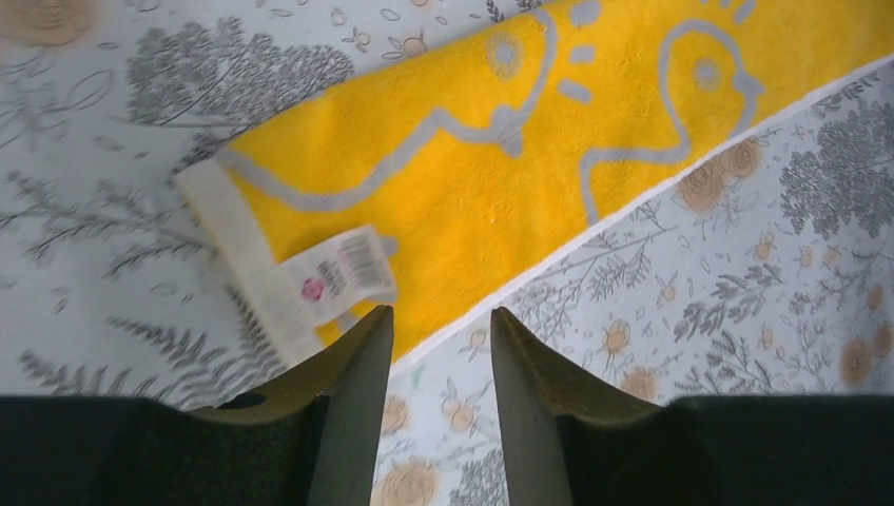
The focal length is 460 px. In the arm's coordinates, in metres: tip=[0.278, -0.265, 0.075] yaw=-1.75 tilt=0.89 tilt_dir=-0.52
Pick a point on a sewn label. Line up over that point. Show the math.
Sewn label: pixel (339, 271)
Going straight down, the gripper lands at: (390, 294)
Offset right in the image ≈ -0.022 m
Offset up in the image ≈ 0.010 m
Image right, in the arm's axes = (cos(yaw), sin(yaw)) = (cos(-1.75), sin(-1.75)) = (-0.178, -0.984)
Image up, in the arm's axes = (-sin(yaw), cos(yaw)) = (0.984, -0.178)
Move = offset right · image right + offset up · image up = -0.022 · (-0.178, -0.984) + 0.010 · (0.984, -0.178) = (0.014, 0.020) m
Goal = tip + move = (0.278, -0.265) + (0.014, 0.020) = (0.292, -0.245) m
Distance to move = √(0.014² + 0.020²) = 0.024 m
Lined up before the move (within 0.02 m)? 0.024 ≥ 0.02, so no
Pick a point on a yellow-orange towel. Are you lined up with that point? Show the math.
Yellow-orange towel: pixel (479, 150)
Going straight down, the gripper lands at: (390, 294)
Offset right in the image ≈ 0.044 m
Offset up in the image ≈ 0.068 m
Image right, in the arm's axes = (cos(yaw), sin(yaw)) = (cos(-1.75), sin(-1.75)) = (-0.178, -0.984)
Image up, in the arm's axes = (-sin(yaw), cos(yaw)) = (0.984, -0.178)
Move = offset right · image right + offset up · image up = 0.044 · (-0.178, -0.984) + 0.068 · (0.984, -0.178) = (0.059, -0.055) m
Goal = tip + move = (0.278, -0.265) + (0.059, -0.055) = (0.337, -0.320) m
Distance to move = √(0.059² + (-0.055)²) = 0.081 m
Lined up (within 0.02 m)? 0.081 ≥ 0.02, so no
